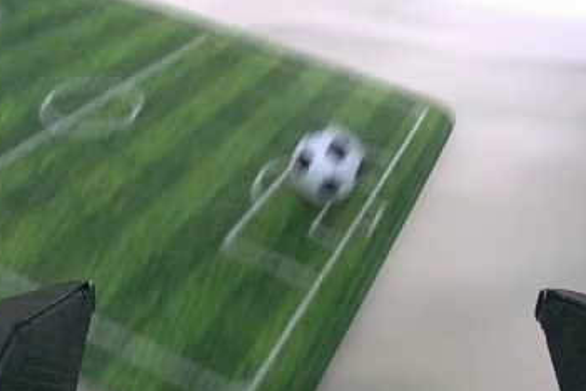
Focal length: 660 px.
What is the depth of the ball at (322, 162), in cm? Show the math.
True size ≈ 2.5 cm
Opposite edges: (295, 147), (356, 181)
Size in the image = √((356 - 295)² + (181 - 147)²) = 70 px
Distance = focal length · true size / size in the image = 660 · 2.5 / 70 = 23.6 cm
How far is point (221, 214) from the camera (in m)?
0.200
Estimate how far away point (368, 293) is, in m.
0.185
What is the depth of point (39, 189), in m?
0.196
